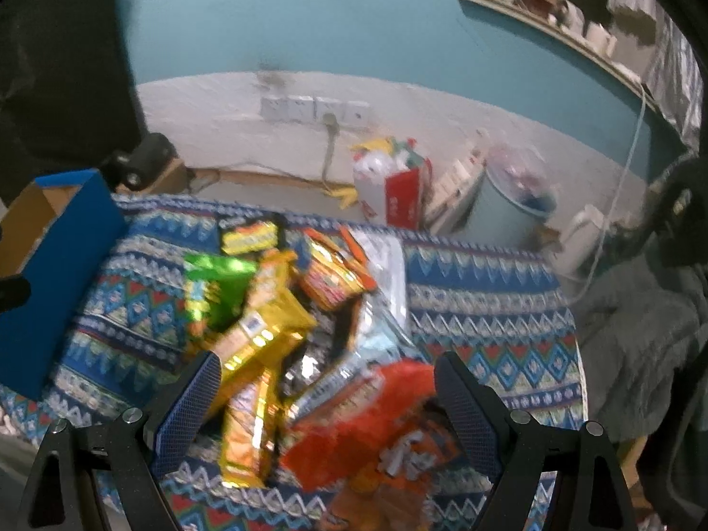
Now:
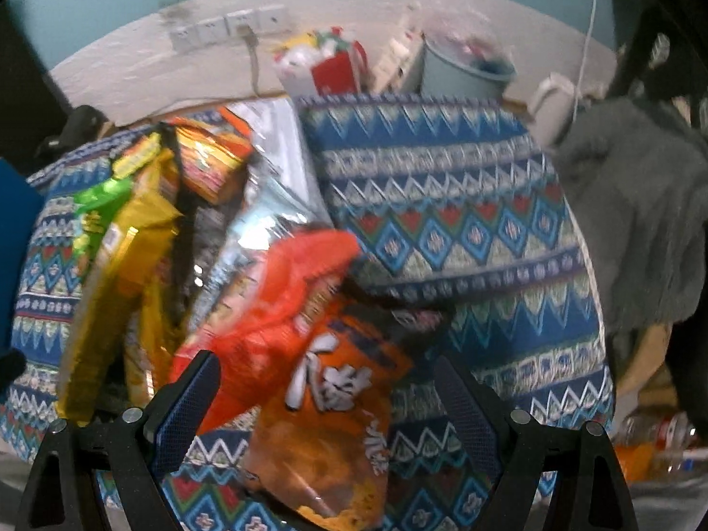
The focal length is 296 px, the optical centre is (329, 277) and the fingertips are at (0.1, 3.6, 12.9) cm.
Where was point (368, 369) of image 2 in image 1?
[435, 455]
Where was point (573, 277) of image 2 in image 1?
[571, 404]
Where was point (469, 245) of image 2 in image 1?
[502, 376]
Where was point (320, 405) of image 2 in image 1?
[405, 475]
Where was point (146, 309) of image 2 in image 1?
[264, 386]
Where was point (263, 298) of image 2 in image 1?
[378, 403]
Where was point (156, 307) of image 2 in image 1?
[272, 385]
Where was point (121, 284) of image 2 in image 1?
[254, 364]
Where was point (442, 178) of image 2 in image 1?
[491, 321]
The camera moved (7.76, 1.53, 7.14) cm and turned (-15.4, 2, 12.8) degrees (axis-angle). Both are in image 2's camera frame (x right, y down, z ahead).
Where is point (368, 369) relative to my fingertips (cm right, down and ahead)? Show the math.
In image 1: (435, 455)
Lens distortion: too large to triangulate
Estimated depth ≈ 14.4 cm
Right of the camera ≈ 2.0 cm
Down from the camera ≈ 4.7 cm
Offset = (right, down, depth) - fingertips = (2.0, 4.7, 14.4) - (0.1, 3.6, 12.9) = (1.9, 1.1, 1.5) cm
Would the fingertips close on that exact spot? maybe
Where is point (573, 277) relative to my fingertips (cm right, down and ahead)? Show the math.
In image 1: (571, 404)
Lens distortion: too large to triangulate
Estimated depth ≈ 18.0 cm
Right of the camera ≈ 20.0 cm
Down from the camera ≈ 0.0 cm
Offset = (right, down, depth) - fingertips = (20.0, 0.0, 18.0) - (0.1, 3.6, 12.9) = (19.9, -3.6, 5.1) cm
Would the fingertips close on that exact spot? no
